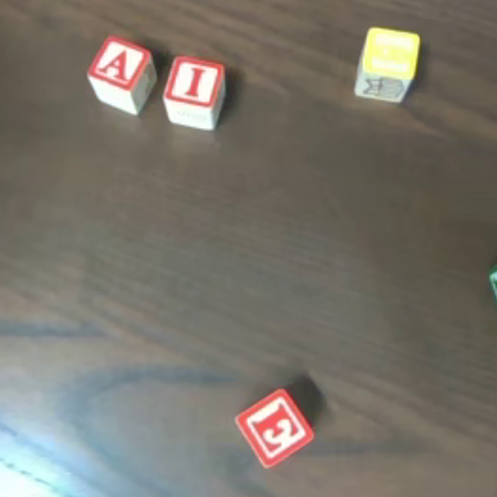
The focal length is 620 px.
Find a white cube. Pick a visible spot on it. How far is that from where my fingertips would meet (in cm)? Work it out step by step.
Where the fingertips would meet: at (198, 490), depth ≈ 9.5 cm
White cube: at (195, 91), depth ≈ 36.1 cm
Forward = object depth − fingertip depth = 36.1 − 9.5 = 26.6 cm
Right of the fingertips ≈ -0.2 cm
Down from the fingertips ≈ -13.7 cm
Straight-line distance = √(forward² + right² + down²) = √(26.6² + (-0.2)² + (-13.7)²) = 29.9 cm
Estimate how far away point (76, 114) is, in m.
0.398
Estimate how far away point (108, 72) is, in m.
0.369
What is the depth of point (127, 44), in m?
0.372
